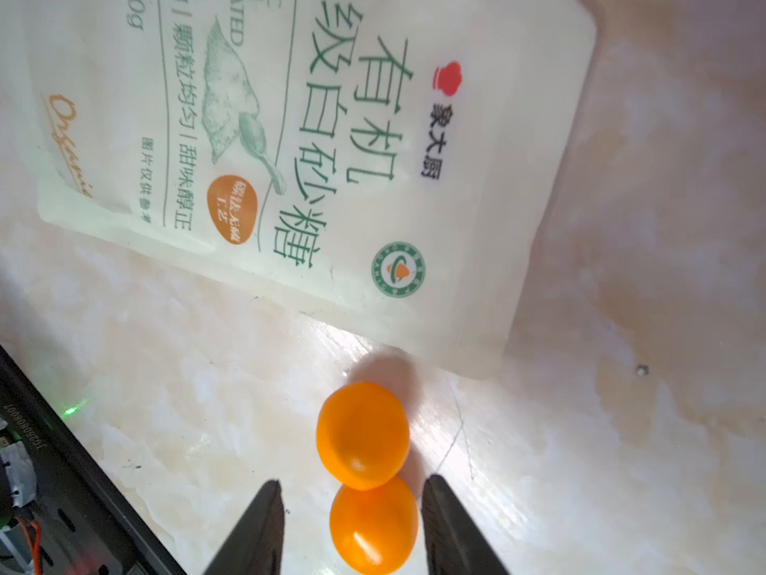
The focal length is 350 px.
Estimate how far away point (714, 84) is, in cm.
9.3
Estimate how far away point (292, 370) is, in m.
0.15
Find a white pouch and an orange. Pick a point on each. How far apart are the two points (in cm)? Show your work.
White pouch: pixel (319, 149), depth ≈ 12.5 cm
Orange: pixel (361, 421), depth ≈ 11.5 cm
Difference across the image ≈ 8.8 cm
Depth difference = 12.5 - 11.5 = 1.0 cm
Distance = sqrt(difference across the image^2 + depth difference^2) = sqrt(8.8^2 + 1.0^2) = 8.9 cm
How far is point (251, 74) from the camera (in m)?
0.13
